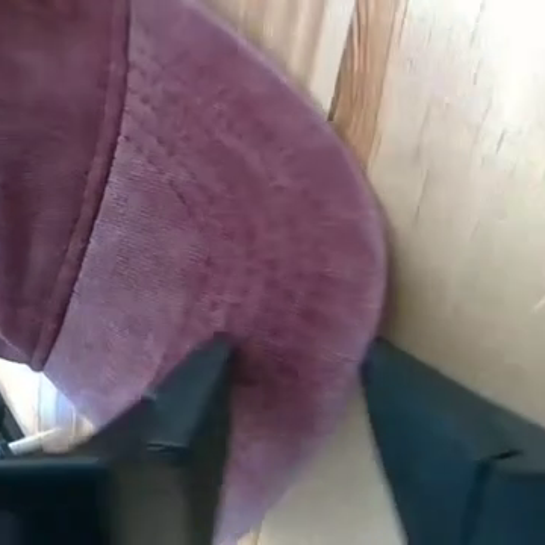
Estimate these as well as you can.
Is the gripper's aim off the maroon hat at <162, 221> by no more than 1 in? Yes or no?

no

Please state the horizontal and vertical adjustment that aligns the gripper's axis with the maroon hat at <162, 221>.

The gripper should go 0.036 m left and 0.026 m up.

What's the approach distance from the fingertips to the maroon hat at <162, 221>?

I'd say 0.024 m.

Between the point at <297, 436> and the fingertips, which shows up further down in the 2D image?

The point at <297, 436> is further down in the 2D image.

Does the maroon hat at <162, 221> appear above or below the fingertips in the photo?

The maroon hat at <162, 221> appears above the fingertips in the photo.

